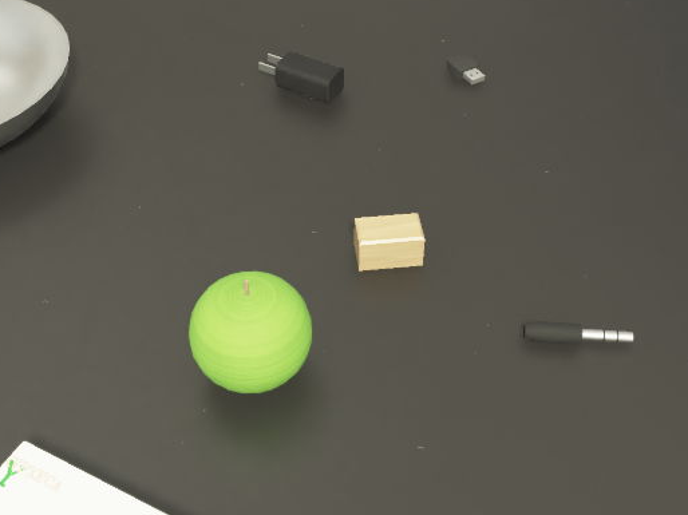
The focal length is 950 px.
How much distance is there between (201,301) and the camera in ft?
1.63

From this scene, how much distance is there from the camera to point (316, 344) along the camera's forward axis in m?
0.54

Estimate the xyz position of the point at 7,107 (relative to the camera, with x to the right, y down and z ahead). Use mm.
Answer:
(-245, -109, 684)

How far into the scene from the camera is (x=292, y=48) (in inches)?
29.33

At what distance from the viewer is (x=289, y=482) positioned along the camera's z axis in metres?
0.48

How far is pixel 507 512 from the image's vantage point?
0.47 meters

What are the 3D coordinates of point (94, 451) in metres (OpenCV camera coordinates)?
(-0.129, 0.100, 0.492)

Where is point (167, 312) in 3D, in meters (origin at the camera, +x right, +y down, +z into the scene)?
(-0.103, 0.032, 0.557)

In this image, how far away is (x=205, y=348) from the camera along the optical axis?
48.4 cm

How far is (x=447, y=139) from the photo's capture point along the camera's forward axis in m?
0.67

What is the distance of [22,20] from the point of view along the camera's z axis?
27.83 inches

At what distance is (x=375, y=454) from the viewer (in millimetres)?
492
